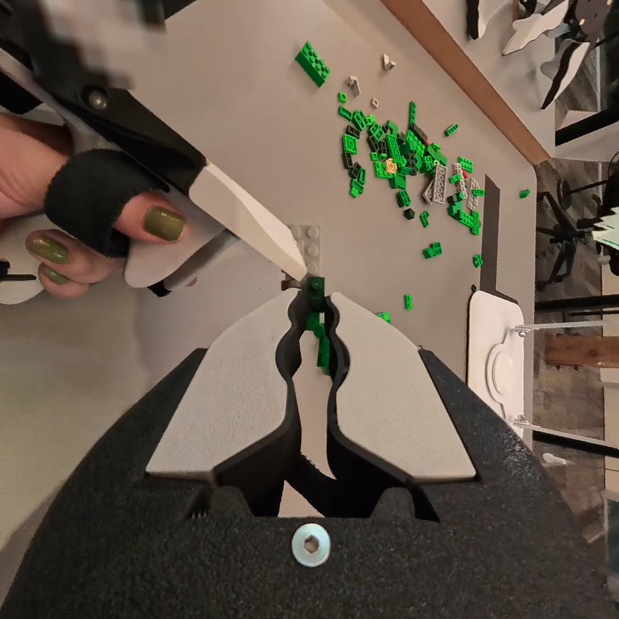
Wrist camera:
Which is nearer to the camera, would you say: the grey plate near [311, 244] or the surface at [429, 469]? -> the surface at [429, 469]
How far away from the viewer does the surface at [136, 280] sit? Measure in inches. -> 5.4 in
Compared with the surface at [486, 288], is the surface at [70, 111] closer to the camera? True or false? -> true
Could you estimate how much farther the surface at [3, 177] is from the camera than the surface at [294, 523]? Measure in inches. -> 2.5 in
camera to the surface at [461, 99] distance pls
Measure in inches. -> 18.7 in
